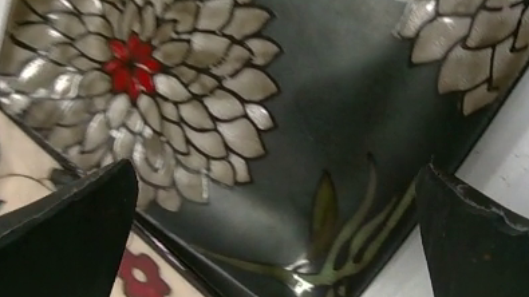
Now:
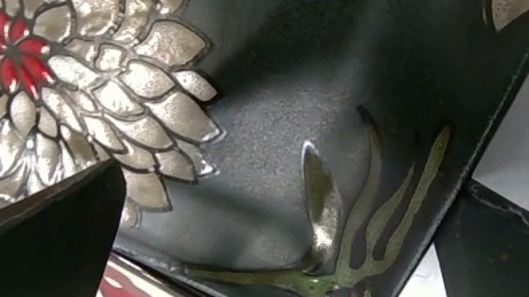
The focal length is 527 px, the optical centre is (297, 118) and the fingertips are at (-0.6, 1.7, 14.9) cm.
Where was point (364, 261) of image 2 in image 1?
[345, 264]
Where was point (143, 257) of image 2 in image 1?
[178, 243]
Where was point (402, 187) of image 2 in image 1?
[385, 210]
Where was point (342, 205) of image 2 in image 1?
[338, 220]
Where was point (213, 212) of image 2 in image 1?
[239, 212]
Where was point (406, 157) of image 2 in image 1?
[392, 189]
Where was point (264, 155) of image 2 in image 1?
[292, 175]
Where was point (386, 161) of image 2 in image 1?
[378, 192]
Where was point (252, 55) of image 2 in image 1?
[305, 103]
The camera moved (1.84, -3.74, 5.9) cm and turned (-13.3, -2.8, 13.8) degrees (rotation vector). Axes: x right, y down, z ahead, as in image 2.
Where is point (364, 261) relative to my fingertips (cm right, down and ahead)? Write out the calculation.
Match in image 1: (345, 264)
Lens distortion: small
Without the rotation = (345, 264) rotated by (13.3, 2.8, -13.8) degrees = (387, 122)
Shift in y = 122 − 261 = -139 px
Pixels from centre = 122 − 118 = 4 px
Depth = (focal length × move down − pixels from centre × move ahead) ÷ shift = (527 × (-3.74) − 4 × 5.9) ÷ (-139) = (-1970.98 − 23.6) ÷ (-139) = -1994.58 ÷ (-139) = 14.3 cm
Right of the camera = (x − centre x) × depth ÷ focal length = (364 − 297) × 14.3 ÷ 527 = 1.8 cm
Down from the camera = (y − centre y) × depth ÷ focal length = (261 − 118) × 14.3 ÷ 527 = 3.9 cm
Offset = (right, down, depth) − fingertips = (1.8, 3.9, 14.3) − (-0.6, 1.7, 14.9) = (2.4, 2.2, -0.6) cm
If I closed now, would that point be between the fingertips? maybe
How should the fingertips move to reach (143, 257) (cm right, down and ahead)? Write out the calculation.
Match in image 1: (178, 243)
Lens distortion: small
Without the rotation = (178, 243) rotated by (13.3, 2.8, -13.8) degrees = (225, 140)
Shift in y = 140 − 257 = -117 px
Pixels from centre = 140 − 118 = 22 px
Depth = (focal length × move down − pixels from centre × move ahead) ÷ shift = (527 × (-3.74) − 22 × 5.9) ÷ (-117) = (-1970.98 − 129.8) ÷ (-117) = -2100.78 ÷ (-117) = 18.0 cm
Right of the camera = (x − centre x) × depth ÷ focal length = (143 − 297) × 18.0 ÷ 527 = -5.3 cm
Down from the camera = (y − centre y) × depth ÷ focal length = (257 − 118) × 18.0 ÷ 527 = 4.7 cm
Offset = (right, down, depth) − fingertips = (-5.3, 4.7, 18.0) − (-0.6, 1.7, 14.9) = (-4.7, 3.0, 3.1) cm
If I closed now, would that point be between the fingertips? no
